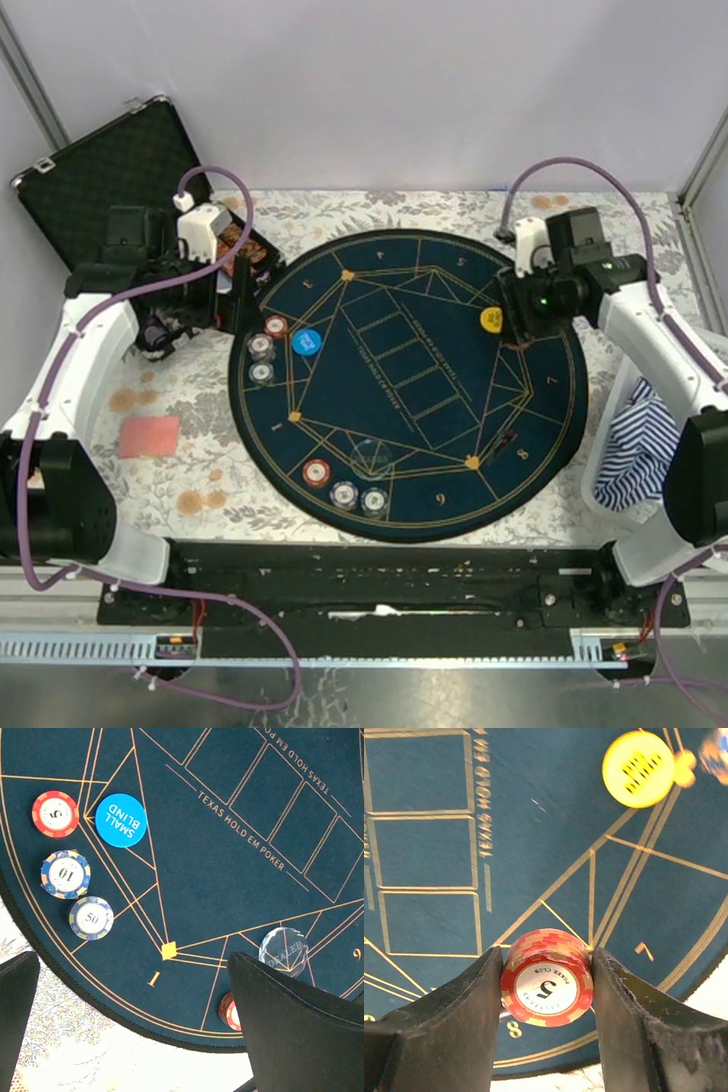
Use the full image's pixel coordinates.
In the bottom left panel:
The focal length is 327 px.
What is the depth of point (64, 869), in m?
0.269
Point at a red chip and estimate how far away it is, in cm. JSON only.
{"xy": [55, 814], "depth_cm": 28.2}
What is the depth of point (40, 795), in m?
0.277
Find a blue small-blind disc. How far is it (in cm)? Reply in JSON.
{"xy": [120, 820], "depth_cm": 30.7}
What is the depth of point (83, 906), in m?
0.290
